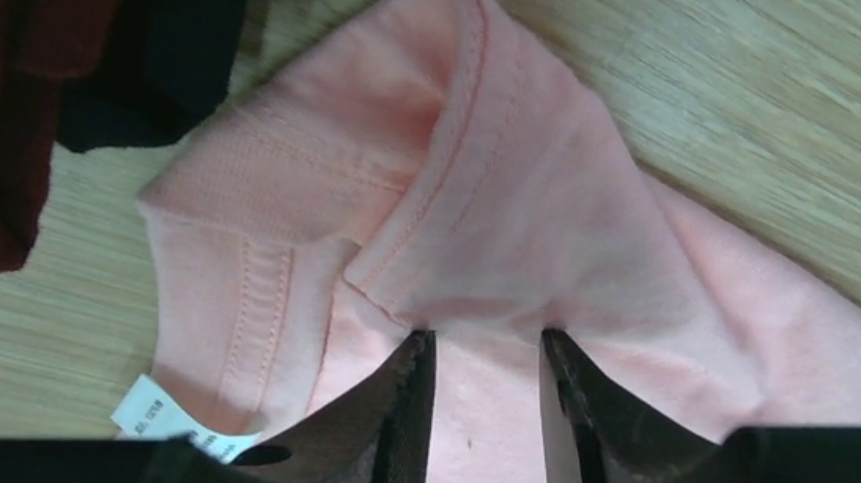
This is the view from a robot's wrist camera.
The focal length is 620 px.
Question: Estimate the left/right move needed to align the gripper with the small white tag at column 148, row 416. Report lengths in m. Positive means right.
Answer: -0.09

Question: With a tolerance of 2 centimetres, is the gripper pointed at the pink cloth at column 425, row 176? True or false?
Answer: false

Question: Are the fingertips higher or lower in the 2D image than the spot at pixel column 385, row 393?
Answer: higher

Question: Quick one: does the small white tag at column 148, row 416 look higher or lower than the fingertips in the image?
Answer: lower

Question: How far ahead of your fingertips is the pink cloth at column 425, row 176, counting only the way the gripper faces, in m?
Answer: 0.01

